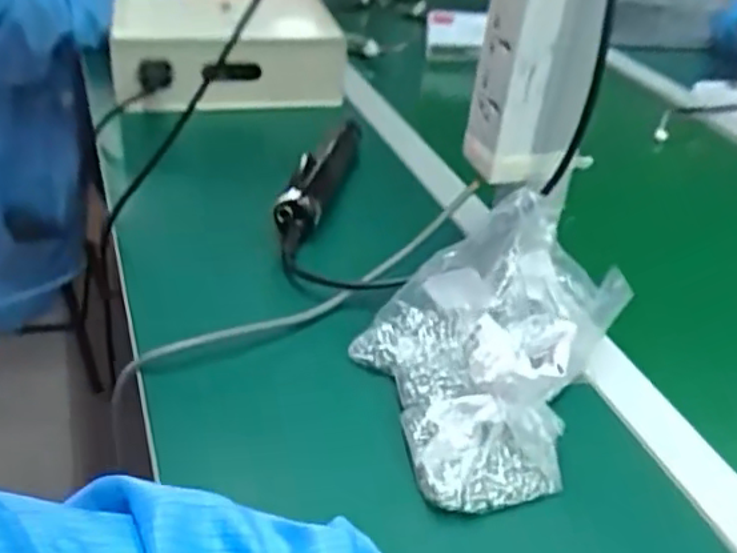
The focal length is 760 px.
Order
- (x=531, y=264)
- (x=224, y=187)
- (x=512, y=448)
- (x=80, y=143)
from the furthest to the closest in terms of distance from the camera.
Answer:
(x=80, y=143)
(x=224, y=187)
(x=531, y=264)
(x=512, y=448)

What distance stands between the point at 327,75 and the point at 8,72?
0.575 meters

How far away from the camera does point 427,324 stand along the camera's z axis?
1.798 ft

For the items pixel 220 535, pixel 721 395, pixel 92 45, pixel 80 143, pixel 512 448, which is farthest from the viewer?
pixel 80 143

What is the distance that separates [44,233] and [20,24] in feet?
1.234

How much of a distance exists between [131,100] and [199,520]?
0.706 m

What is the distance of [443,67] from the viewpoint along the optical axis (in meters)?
1.188

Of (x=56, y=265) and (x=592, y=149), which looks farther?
(x=56, y=265)

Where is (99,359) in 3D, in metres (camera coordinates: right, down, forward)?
(-0.580, 0.178, 1.637)

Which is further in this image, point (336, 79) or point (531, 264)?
point (336, 79)

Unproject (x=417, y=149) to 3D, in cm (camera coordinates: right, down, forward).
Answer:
(6.3, -16.1, 96.7)

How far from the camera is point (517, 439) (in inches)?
18.34

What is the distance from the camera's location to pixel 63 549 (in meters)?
0.248

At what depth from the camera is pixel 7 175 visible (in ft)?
4.327

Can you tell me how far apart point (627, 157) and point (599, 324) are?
18.74 inches

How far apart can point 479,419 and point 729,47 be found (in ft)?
3.580

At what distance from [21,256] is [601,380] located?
45.30 inches

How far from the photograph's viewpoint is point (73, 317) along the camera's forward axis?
61.49 inches

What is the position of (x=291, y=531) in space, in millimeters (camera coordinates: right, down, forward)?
(-32, 105, 313)

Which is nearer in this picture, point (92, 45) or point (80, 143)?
point (92, 45)

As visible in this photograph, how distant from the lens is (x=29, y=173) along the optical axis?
4.300ft

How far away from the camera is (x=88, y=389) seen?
170.5 cm

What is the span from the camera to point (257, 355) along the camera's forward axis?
547 millimetres
